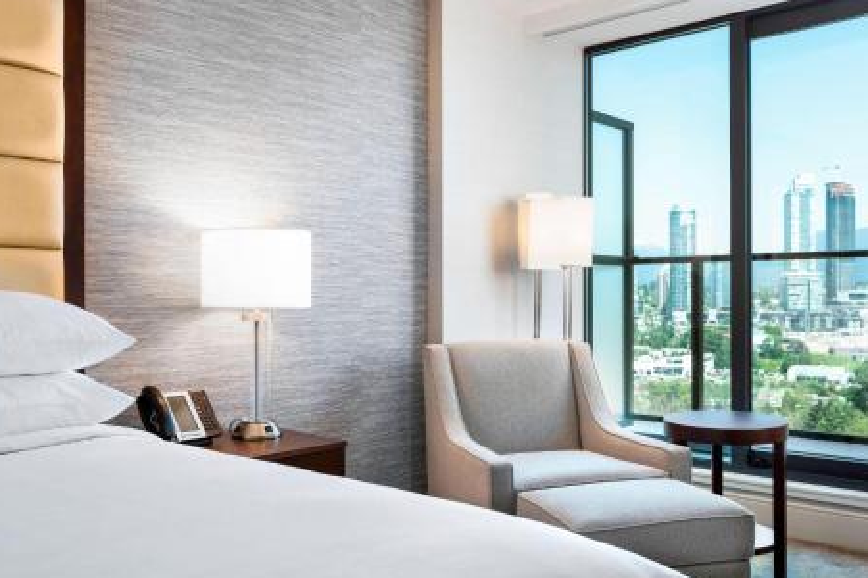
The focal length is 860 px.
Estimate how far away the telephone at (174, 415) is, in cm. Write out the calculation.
Opposite edges: (138, 413), (217, 419)
Real size across the line of sight ≈ 24.2 cm
Size in the image = √((217 - 138)² + (419 - 413)²) = 79 px
Distance from the camera = focal length · real size / size in the image = 860 · 24.2 / 79 = 263.4 cm
